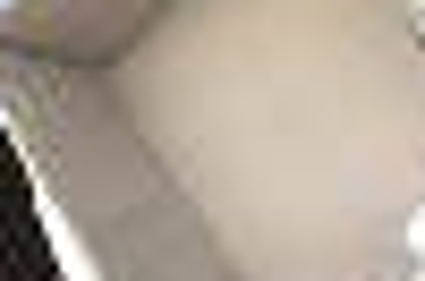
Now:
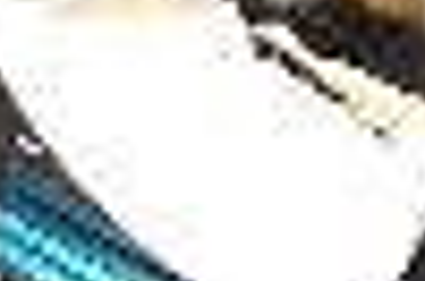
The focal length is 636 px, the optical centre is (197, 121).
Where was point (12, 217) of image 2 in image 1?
out of view
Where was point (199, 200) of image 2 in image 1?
out of view
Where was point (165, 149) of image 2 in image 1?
out of view
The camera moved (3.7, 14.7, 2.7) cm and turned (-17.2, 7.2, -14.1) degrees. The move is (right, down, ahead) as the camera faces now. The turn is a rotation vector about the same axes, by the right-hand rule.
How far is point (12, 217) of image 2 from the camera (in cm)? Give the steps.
Match in image 1: out of view, so can't triangulate
Estimated depth: about 60.3 cm
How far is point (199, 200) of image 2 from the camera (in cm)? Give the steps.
Match in image 1: out of view, so can't triangulate
Estimated depth: about 46.7 cm
